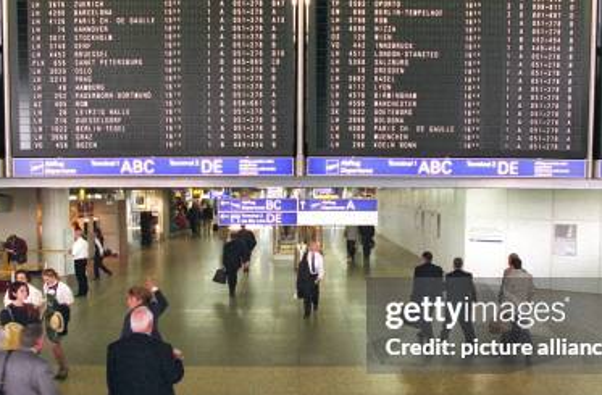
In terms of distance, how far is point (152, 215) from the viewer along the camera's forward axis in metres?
26.6

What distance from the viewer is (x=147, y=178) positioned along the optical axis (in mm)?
7459

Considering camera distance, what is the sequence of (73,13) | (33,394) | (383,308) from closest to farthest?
(33,394) < (73,13) < (383,308)

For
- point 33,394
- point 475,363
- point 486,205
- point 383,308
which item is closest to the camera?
point 33,394

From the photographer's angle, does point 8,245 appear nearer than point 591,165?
No

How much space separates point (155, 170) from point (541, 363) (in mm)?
6060

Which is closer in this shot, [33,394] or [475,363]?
[33,394]

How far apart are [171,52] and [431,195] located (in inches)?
548

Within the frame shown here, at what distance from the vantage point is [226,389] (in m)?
7.46

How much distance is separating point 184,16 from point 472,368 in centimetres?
601

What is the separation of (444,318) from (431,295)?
0.43 m

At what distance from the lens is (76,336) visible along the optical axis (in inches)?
399

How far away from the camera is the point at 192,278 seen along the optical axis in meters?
16.6

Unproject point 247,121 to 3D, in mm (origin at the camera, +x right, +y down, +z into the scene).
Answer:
(-655, -921, 7441)

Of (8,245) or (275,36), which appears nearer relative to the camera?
(275,36)

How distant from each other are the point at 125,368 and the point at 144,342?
0.78ft

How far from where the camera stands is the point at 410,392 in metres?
7.43

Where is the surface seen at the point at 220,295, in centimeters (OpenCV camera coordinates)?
(-186, 227, 1387)

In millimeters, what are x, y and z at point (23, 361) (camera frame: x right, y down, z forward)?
(-2033, 1205, 4347)

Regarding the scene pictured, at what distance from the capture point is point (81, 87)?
7321 millimetres

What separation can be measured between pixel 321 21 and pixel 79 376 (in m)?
5.51

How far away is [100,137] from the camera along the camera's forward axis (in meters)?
7.35

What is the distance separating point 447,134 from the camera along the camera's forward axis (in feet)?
24.6
